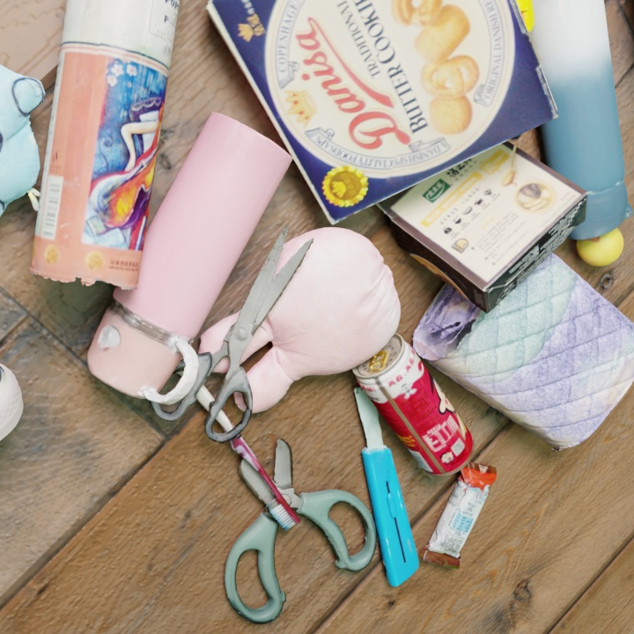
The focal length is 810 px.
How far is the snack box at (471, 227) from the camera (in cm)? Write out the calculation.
Edge pixels: (422, 265), (536, 158)
Real span parallel to the image plane ~ 12.3 cm
Span in pixels = sqrt((536 - 422)**2 + (265 - 158)**2) = 156 px
Distance from the camera = focal length * real span / span in pixels = 810 * 12.3 / 156 = 63.9 cm
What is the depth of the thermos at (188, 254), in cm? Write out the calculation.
Edge pixels: (253, 129), (112, 389)
Real span parallel to the image plane ~ 20.4 cm
Span in pixels = sqrt((253 - 112)**2 + (389 - 129)**2) = 296 px
Distance from the camera = focal length * real span / span in pixels = 810 * 20.4 / 296 = 55.8 cm
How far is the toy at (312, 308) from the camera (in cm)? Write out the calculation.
Edge pixels: (247, 377), (384, 258)
Real span parallel to the image plane ~ 13.9 cm
Span in pixels = sqrt((384 - 247)**2 + (377 - 258)**2) = 181 px
Distance from the camera = focal length * real span / span in pixels = 810 * 13.9 / 181 = 62.2 cm
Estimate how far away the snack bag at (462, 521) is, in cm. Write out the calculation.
Edge pixels: (479, 463), (438, 564)
Real span parallel to the image plane ~ 10.3 cm
Span in pixels = sqrt((479 - 438)**2 + (564 - 463)**2) = 109 px
Distance from the camera = focal length * real span / span in pixels = 810 * 10.3 / 109 = 76.5 cm
